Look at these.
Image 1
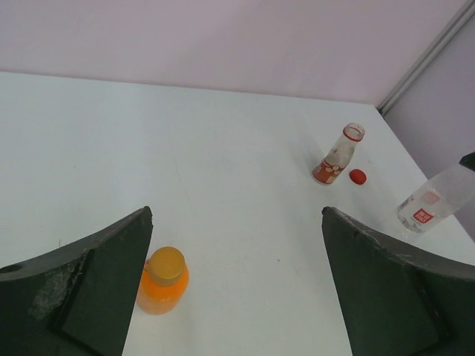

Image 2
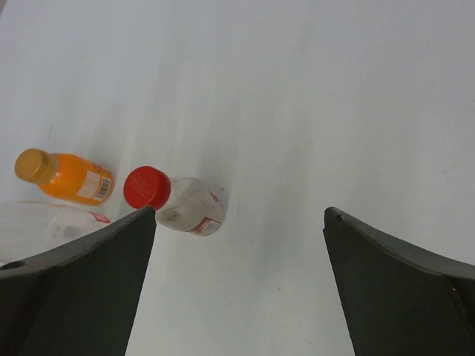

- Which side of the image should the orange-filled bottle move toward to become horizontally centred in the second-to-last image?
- right
